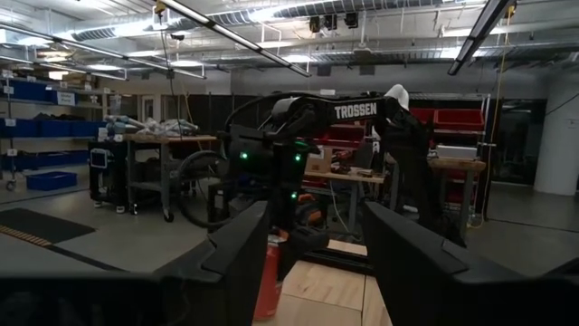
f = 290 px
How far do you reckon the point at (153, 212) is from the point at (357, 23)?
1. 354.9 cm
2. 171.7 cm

1

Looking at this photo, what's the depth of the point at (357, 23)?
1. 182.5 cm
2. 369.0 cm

2

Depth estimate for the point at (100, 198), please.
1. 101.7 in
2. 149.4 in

2

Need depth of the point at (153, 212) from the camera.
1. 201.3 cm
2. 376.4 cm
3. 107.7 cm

2

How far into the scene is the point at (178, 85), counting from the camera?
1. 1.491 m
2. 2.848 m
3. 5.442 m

3

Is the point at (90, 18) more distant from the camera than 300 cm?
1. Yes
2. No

1

